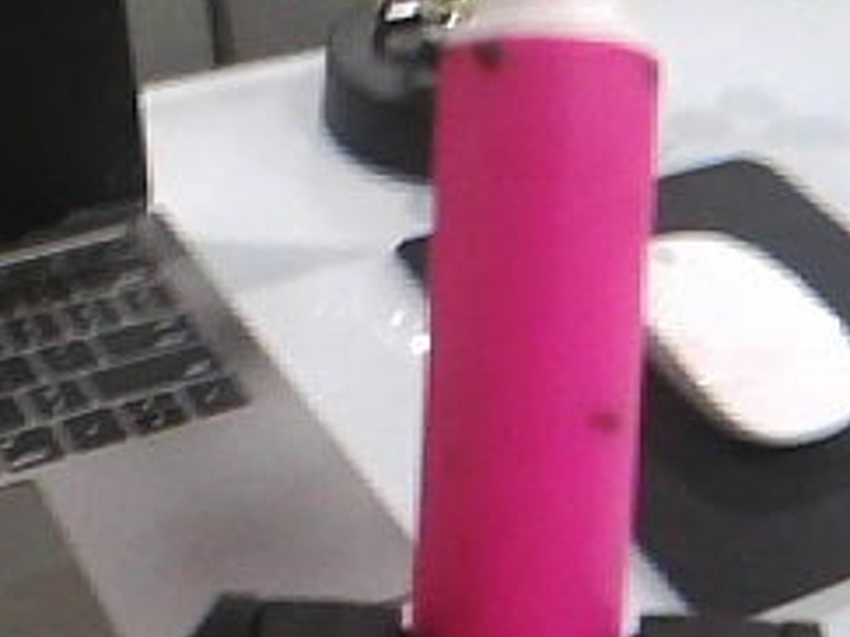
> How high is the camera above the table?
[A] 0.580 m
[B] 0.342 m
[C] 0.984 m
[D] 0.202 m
B
